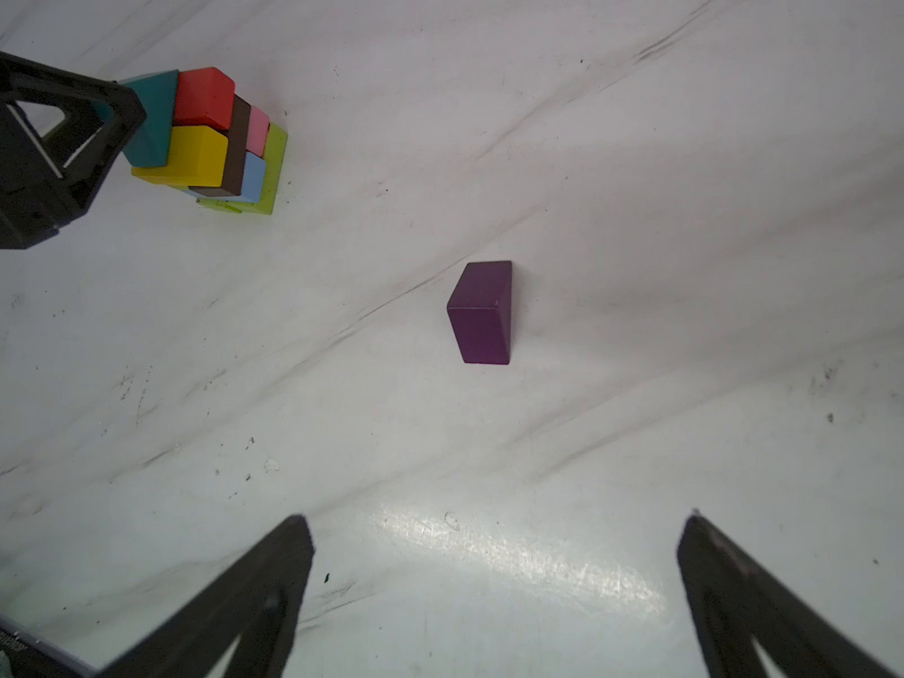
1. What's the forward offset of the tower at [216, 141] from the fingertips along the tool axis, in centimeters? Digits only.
19.8
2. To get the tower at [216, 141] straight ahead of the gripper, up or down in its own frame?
up
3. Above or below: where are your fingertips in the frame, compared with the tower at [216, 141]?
below
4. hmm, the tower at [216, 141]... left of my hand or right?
left
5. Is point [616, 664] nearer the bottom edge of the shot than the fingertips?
yes
